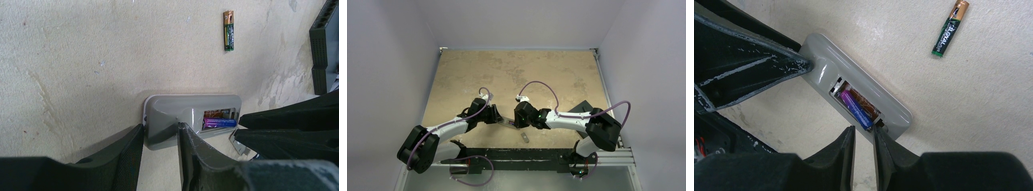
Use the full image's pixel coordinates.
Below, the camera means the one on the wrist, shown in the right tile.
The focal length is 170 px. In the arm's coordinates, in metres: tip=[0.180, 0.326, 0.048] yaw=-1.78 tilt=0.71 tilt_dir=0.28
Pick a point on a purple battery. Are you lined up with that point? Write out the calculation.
Purple battery: pixel (854, 107)
Where the gripper would land, going straight down: (868, 124)
Offset right in the image ≈ -0.014 m
Offset up in the image ≈ 0.015 m
Image right, in the arm's axes = (cos(yaw), sin(yaw)) = (cos(-1.78), sin(-1.78)) = (-0.208, -0.978)
Image up, in the arm's axes = (-sin(yaw), cos(yaw)) = (0.978, -0.208)
Move = offset right · image right + offset up · image up = -0.014 · (-0.208, -0.978) + 0.015 · (0.978, -0.208) = (0.018, 0.011) m
Goal = tip + move = (0.180, 0.326) + (0.018, 0.011) = (0.198, 0.337) m
Length of the move = √(0.018² + 0.011²) = 0.021 m
Lined up (within 0.02 m)? 0.021 ≥ 0.02, so no
